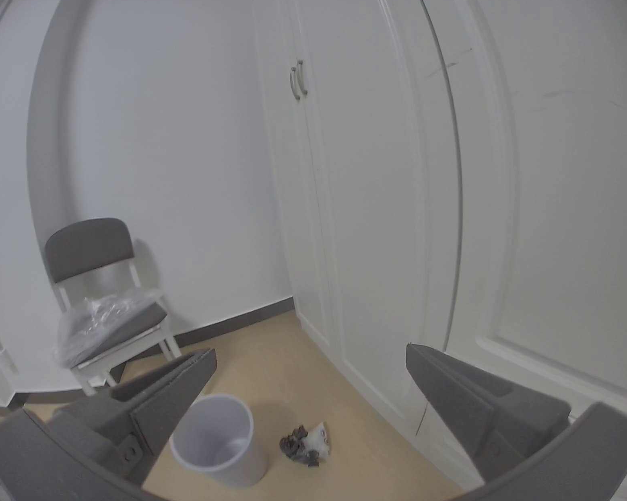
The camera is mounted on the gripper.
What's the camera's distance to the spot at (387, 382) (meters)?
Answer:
0.490 meters
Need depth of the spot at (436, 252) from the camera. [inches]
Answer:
11.6 inches
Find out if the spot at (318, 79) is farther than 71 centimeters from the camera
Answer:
No
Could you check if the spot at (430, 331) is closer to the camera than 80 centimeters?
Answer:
Yes
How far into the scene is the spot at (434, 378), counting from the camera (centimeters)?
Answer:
6.8 centimeters
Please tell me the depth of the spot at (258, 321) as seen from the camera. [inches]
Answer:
48.2 inches
